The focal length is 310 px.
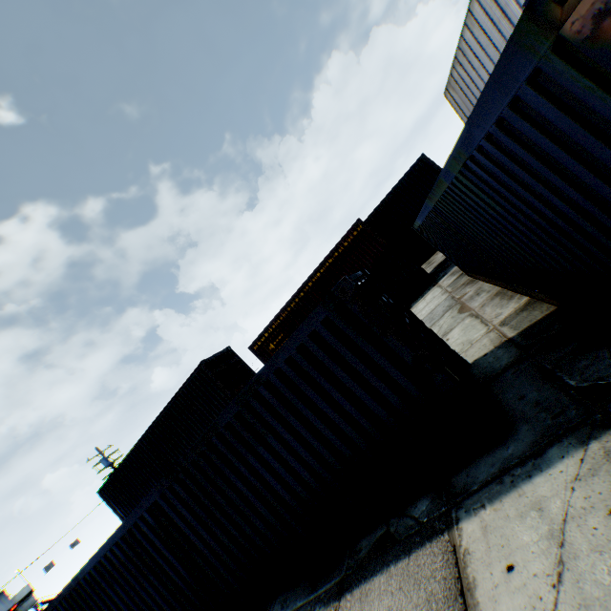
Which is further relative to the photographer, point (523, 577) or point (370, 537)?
point (370, 537)

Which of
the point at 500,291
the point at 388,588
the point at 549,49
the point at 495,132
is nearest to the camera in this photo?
the point at 549,49

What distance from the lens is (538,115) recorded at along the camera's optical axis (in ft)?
6.21

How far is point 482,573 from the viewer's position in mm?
2926

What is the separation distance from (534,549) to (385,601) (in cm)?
190

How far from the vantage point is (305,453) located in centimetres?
504

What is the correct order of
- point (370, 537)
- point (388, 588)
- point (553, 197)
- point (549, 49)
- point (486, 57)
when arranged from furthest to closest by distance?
point (486, 57) → point (370, 537) → point (388, 588) → point (553, 197) → point (549, 49)

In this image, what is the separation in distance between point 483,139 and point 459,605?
423 centimetres

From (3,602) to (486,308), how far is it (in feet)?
161

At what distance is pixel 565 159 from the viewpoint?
2016 millimetres

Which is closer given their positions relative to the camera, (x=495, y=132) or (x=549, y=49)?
(x=549, y=49)

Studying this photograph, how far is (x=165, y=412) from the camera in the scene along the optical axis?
52.8ft

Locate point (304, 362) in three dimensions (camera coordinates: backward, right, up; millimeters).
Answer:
(-4781, -22, -889)

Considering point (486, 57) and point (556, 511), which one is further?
point (486, 57)

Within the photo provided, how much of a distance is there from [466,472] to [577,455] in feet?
4.61

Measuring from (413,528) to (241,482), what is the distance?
2.99 meters

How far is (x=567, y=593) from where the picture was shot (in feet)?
7.57

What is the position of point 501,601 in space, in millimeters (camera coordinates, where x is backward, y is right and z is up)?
(-2613, 1678, -2536)

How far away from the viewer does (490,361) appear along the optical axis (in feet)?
19.2

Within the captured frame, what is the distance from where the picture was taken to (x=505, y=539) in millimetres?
2994

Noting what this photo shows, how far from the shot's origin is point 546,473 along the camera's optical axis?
3.18 m

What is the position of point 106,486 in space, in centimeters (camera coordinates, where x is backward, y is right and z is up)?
(-1838, -1197, -1088)

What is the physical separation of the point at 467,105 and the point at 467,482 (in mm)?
39414
